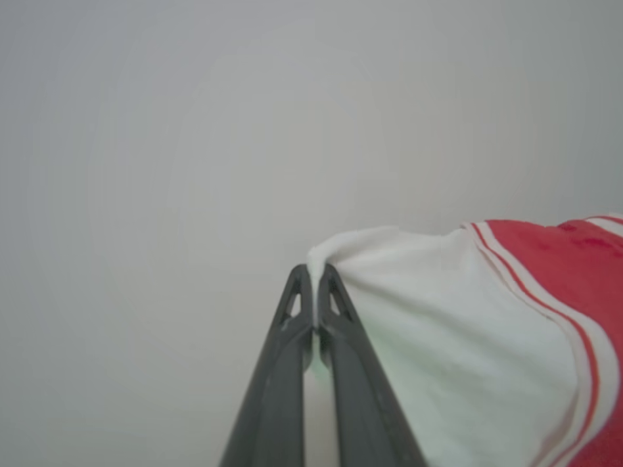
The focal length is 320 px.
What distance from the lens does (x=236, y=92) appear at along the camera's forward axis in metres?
0.348

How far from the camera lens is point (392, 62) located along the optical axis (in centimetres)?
38.2

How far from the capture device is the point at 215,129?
1.149ft

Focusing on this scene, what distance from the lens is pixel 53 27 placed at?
297mm

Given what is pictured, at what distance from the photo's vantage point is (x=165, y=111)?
13.20 inches

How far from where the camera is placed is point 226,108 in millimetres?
349
